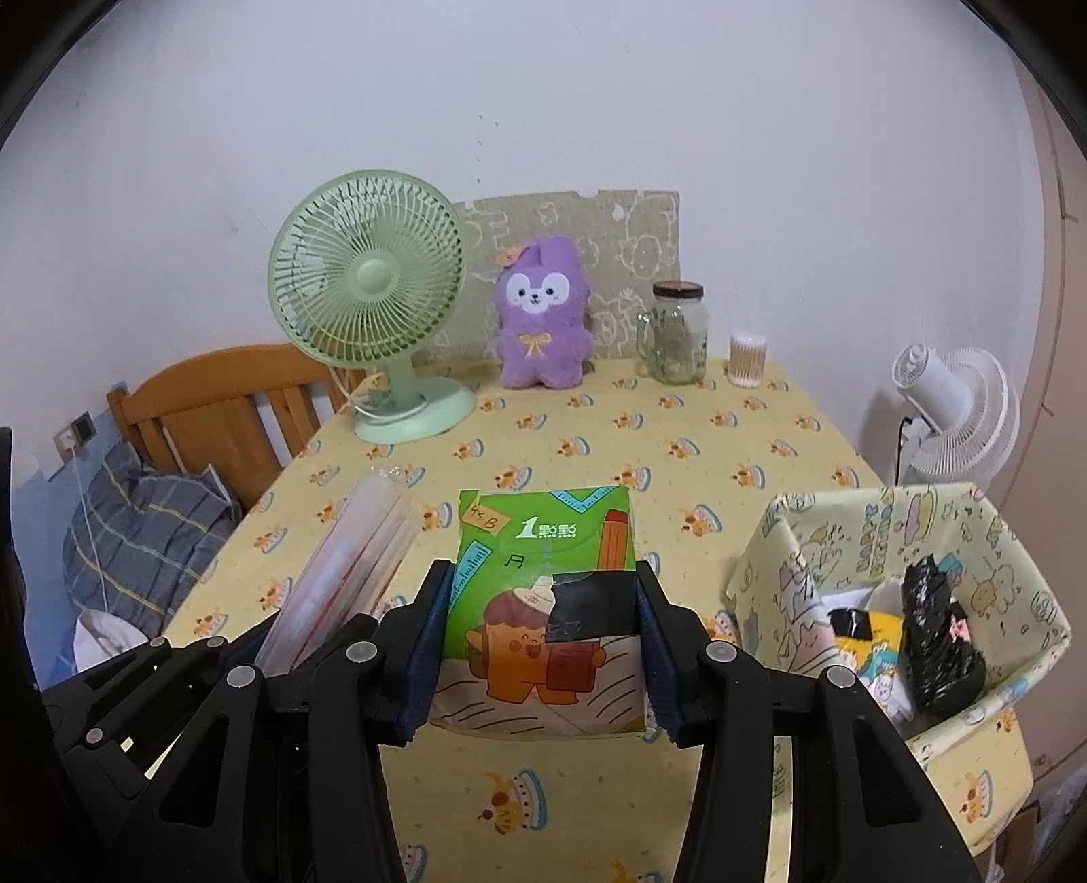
> Someone named the side of the green tissue pack that the green fan is on and got it right. Which side did they name, left or right?
left
> After trading the spots of the green fan and the green tissue pack, which way would the green fan have moved in the picture, left or right?
right
> Of the green tissue pack and the green fan, is the green tissue pack the one that isn't nearer the camera?
no
> Hooking the cotton swab tub at (x=747, y=359) and towing it rightward across the picture would take it which way, away from the centre or toward the centre?
away from the centre
> By the rule that equal-sized things look smaller with distance, which of two equal-sized objects at these positions would seem largest, the purple plush toy or the green tissue pack?
the green tissue pack
> In top-left-origin pixel coordinates, is the y of the purple plush toy minus the y of the green tissue pack positive or negative?
negative
